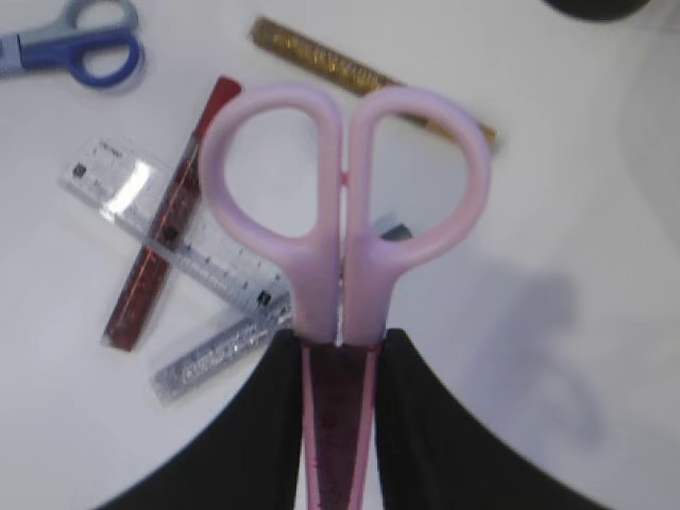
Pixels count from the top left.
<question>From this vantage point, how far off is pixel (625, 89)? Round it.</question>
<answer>0.27 metres from the camera.</answer>
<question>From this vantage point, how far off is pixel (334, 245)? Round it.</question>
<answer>0.10 metres from the camera.</answer>
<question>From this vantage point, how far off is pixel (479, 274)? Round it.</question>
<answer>0.25 metres from the camera.</answer>
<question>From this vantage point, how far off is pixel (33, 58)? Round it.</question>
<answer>0.25 metres from the camera.</answer>
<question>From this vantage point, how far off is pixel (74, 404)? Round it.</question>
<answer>0.23 metres from the camera.</answer>
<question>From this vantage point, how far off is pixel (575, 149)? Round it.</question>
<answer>0.26 metres from the camera.</answer>
